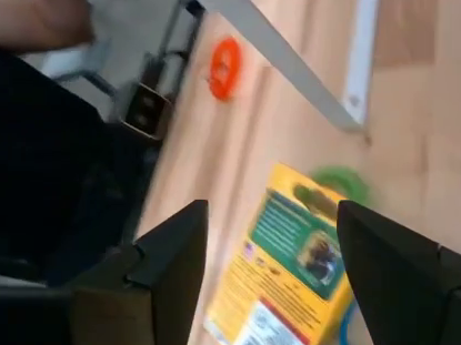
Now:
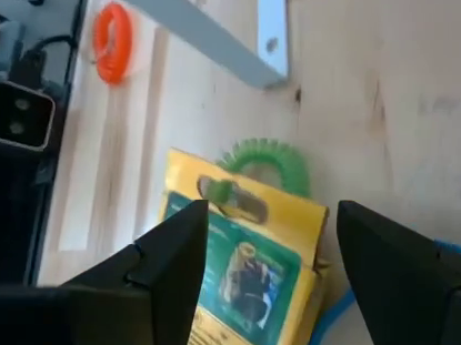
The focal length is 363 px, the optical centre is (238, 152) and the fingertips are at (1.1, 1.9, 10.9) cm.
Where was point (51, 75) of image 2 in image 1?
[166, 81]
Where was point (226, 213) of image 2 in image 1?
[311, 210]
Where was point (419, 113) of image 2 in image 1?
[449, 168]
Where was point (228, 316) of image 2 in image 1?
[301, 274]
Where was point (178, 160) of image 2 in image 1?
[283, 170]
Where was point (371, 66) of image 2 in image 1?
[423, 130]
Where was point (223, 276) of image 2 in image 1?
[300, 249]
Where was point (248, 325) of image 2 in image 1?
[314, 281]
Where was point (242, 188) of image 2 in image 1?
[325, 195]
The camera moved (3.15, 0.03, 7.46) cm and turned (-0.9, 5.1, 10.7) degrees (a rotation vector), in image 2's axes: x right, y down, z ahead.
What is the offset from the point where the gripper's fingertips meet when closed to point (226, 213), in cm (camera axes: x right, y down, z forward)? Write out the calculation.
In image 1: (311, 210)
Lens distortion: small
With the camera's turn undone = (311, 210) rotated by (0.9, -5.1, -10.7) degrees = (287, 192)
Shift in x = 287 - 226 = 61 px
Pixels from centre = 287 - 238 = 49 px
Depth = (focal length · move right - pixels from centre · move ahead) / shift = (363 · 3.15 - 49 · 7.46) / 61 = (1143.45 - 365.54) / 61 = 777.91 / 61 = 12.8 cm
Right of the camera = (x - centre x) · depth / focal length = (226 - 238) · 12.8 / 363 = -0.4 cm
Down from the camera = (y - centre y) · depth / focal length = (213 - 152) · 12.8 / 363 = 2.2 cm
Offset = (right, down, depth) - fingertips = (-0.4, 2.2, 12.8) - (1.1, 1.9, 10.9) = (-1.5, 0.3, 1.9) cm
Is that point where the fingertips would close? no
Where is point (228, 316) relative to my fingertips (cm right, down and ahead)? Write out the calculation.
In image 1: (301, 274)
Lens distortion: small
With the camera's turn undone = (301, 274) rotated by (0.9, -5.1, -10.7) degrees = (289, 256)
Shift in x = 289 - 228 = 61 px
Pixels from centre = 289 - 238 = 51 px
Depth = (focal length · move right - pixels from centre · move ahead) / shift = (363 · 3.15 - 51 · 7.46) / 61 = (1143.45 - 380.46) / 61 = 762.99 / 61 = 12.5 cm
Right of the camera = (x - centre x) · depth / focal length = (228 - 238) · 12.5 / 363 = -0.3 cm
Down from the camera = (y - centre y) · depth / focal length = (316 - 152) · 12.5 / 363 = 5.6 cm
Offset = (right, down, depth) - fingertips = (-0.3, 5.6, 12.5) - (1.1, 1.9, 10.9) = (-1.4, 3.7, 1.6) cm
Is that point where the fingertips would close? no
